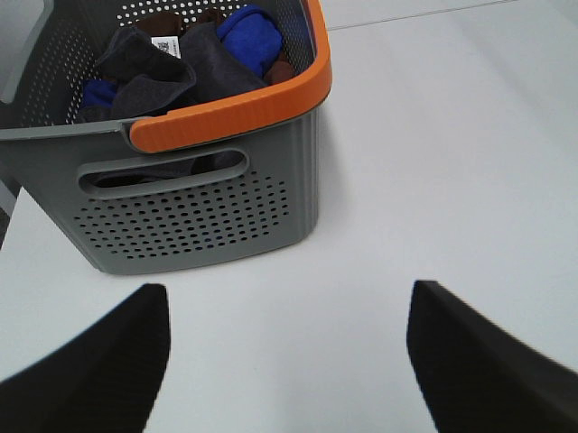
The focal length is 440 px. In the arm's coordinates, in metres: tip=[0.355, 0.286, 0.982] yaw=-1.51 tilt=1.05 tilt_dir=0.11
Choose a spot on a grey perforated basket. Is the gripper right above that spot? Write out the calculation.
Grey perforated basket: at (194, 212)
Going straight down, the gripper lands: below the image
Error right in the image ≈ -0.086 m
Error up in the image ≈ 0.167 m
Image right, in the arm's axes = (cos(yaw), sin(yaw)) = (cos(-1.51), sin(-1.51)) = (0.061, -0.998)
Image up, in the arm's axes = (-sin(yaw), cos(yaw)) = (0.998, 0.061)
Move = error right × image right + error up × image up = -0.086 × (0.061, -0.998) + 0.167 × (0.998, 0.061) = (0.161, 0.096) m
New position = tip + move = (0.355, 0.286) + (0.161, 0.096) = (0.516, 0.382) m
Distance to move = √(0.161² + 0.096²) = 0.187 m
Lined up (within 0.02 m)? 0.187 ≥ 0.02, so no
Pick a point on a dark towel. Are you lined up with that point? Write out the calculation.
Dark towel: at (144, 70)
Going straight down, the gripper lands: below the image
Error right in the image ≈ -0.149 m
Error up in the image ≈ 0.323 m
Image right, in the arm's axes = (cos(yaw), sin(yaw)) = (cos(-1.51), sin(-1.51)) = (0.061, -0.998)
Image up, in the arm's axes = (-sin(yaw), cos(yaw)) = (0.998, 0.061)
Move = error right × image right + error up × image up = -0.149 × (0.061, -0.998) + 0.323 × (0.998, 0.061) = (0.313, 0.168) m
New position = tip + move = (0.355, 0.286) + (0.313, 0.168) = (0.668, 0.454) m
Distance to move = √(0.313² + 0.168²) = 0.355 m
Lined up (within 0.02 m)? 0.355 ≥ 0.02, so no
